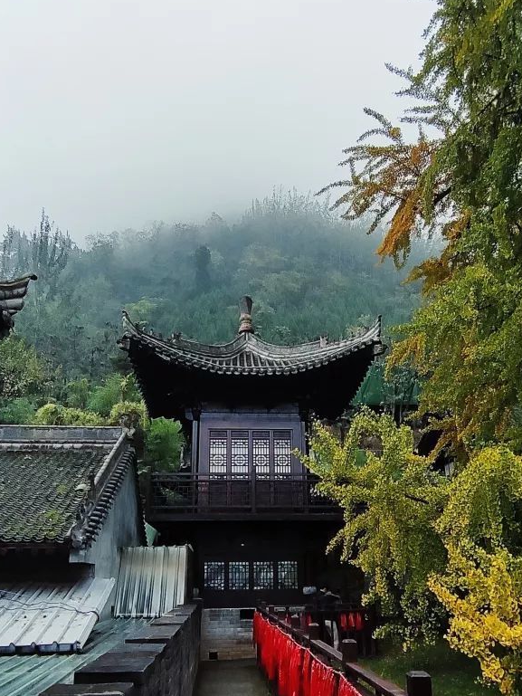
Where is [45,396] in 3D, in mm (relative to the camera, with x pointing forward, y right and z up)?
(33446, -12163, -2899)

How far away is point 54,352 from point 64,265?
93.5ft

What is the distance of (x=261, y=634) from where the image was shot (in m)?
11.8

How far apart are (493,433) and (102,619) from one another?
715 centimetres

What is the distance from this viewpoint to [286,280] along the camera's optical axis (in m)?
70.0

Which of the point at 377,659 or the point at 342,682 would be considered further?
the point at 377,659

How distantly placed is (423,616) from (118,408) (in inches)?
711

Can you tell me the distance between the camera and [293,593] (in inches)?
630

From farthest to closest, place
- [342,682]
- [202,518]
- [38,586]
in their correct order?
[202,518] > [38,586] > [342,682]

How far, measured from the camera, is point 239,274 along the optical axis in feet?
251

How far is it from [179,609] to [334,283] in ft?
210

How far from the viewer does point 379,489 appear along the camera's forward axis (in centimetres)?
748

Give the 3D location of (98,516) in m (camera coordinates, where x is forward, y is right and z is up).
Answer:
(10.28, -2.89, -3.02)

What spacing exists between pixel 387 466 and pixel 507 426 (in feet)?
5.19

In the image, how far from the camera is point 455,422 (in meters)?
8.38

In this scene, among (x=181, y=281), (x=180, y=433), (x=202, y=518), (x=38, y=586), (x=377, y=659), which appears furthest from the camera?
(x=181, y=281)

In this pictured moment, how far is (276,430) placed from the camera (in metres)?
18.3

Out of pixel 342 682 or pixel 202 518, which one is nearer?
pixel 342 682

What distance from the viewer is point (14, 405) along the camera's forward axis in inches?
1124

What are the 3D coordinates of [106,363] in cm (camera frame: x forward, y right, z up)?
(4445, -1156, -135)

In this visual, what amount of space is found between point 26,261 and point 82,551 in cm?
6572

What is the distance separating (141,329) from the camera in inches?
703

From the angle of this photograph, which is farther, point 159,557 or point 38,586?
point 159,557
